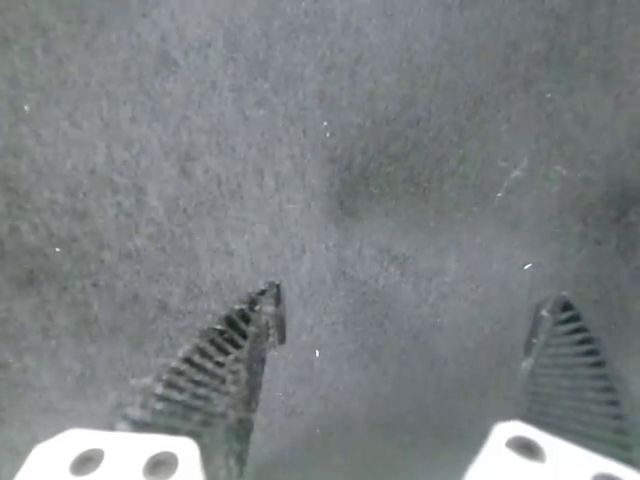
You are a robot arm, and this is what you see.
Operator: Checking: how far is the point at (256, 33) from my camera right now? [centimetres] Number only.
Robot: 12.9
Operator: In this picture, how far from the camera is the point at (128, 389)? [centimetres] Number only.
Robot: 17.0
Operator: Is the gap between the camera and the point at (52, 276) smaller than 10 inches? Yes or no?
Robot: yes
